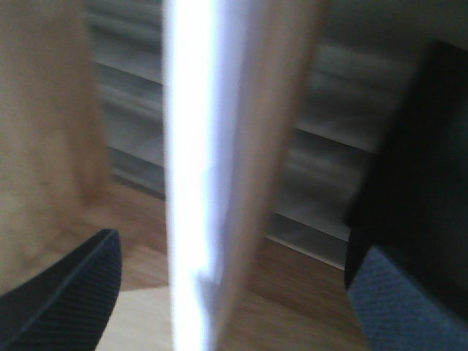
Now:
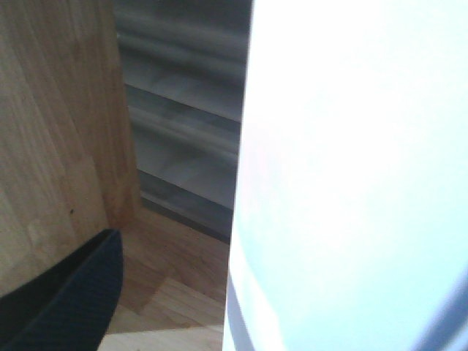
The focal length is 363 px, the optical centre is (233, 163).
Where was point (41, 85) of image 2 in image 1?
[11, 63]
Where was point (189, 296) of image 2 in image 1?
[159, 260]
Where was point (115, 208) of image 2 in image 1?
[86, 182]
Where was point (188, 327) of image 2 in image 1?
[157, 287]
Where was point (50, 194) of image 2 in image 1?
[22, 167]
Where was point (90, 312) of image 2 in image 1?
on the gripper
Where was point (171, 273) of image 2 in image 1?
[142, 241]
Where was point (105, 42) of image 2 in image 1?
[71, 23]
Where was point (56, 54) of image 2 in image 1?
[24, 34]
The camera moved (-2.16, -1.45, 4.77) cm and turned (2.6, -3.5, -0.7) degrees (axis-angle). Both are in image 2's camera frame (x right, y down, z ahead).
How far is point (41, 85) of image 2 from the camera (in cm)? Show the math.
In image 1: (11, 63)
Lens distortion: small
Without the rotation = (11, 63) rotated by (-2.6, 3.5, 0.7) degrees = (44, 81)
Shift in y = 81 - 85 = -4 px, too small to triangulate
Depth by eye ≈ 39.2 cm
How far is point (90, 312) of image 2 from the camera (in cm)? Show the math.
In image 1: it moves with the camera, so can't triangulate
Depth by eye ≈ 9.9 cm
